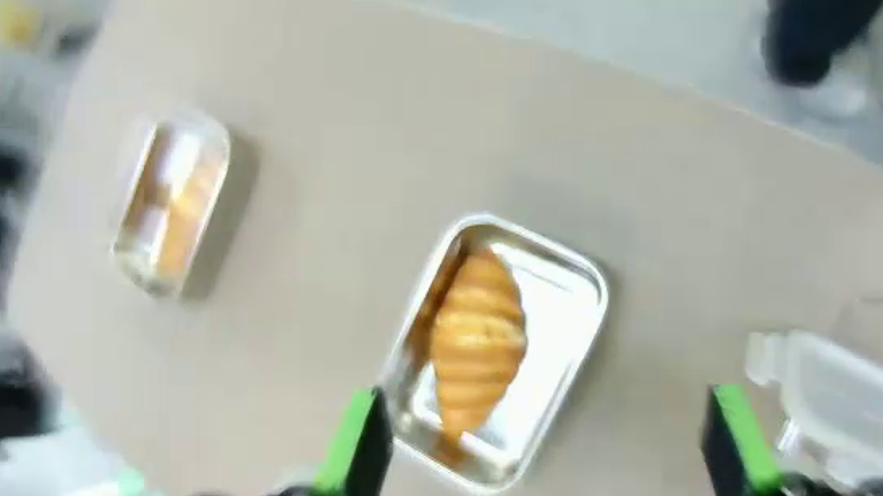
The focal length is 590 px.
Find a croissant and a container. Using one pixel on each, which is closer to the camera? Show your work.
Croissant: pixel (479, 341), depth ≈ 41.6 cm
Container: pixel (185, 159), depth ≈ 56.3 cm
Depths: 41.6 < 56.3
Closer to the camera: croissant
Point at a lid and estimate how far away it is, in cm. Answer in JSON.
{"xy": [878, 425], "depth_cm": 26.8}
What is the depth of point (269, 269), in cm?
52.2
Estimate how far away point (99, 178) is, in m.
0.613
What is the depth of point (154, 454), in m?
0.531
